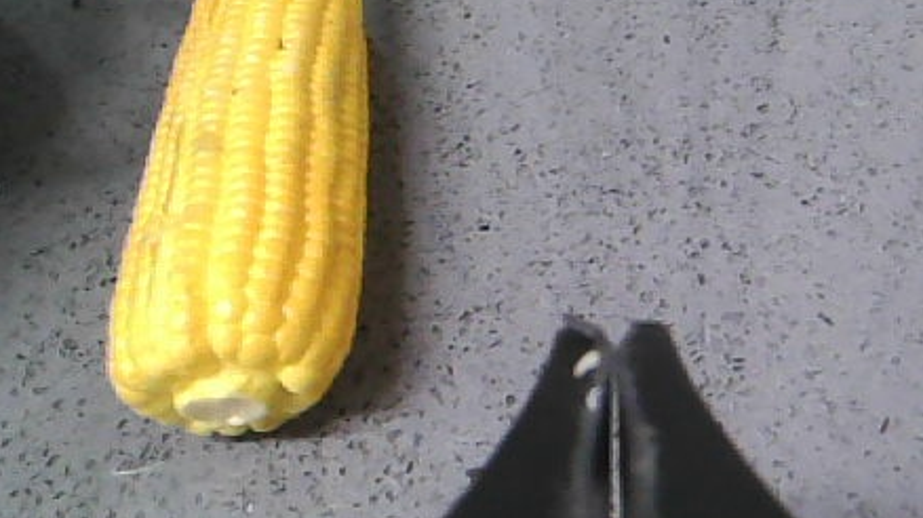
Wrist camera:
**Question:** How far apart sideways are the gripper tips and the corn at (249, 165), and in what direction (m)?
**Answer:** 0.079 metres to the left.

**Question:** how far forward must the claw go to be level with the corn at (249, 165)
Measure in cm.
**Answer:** About 11.4 centimetres.

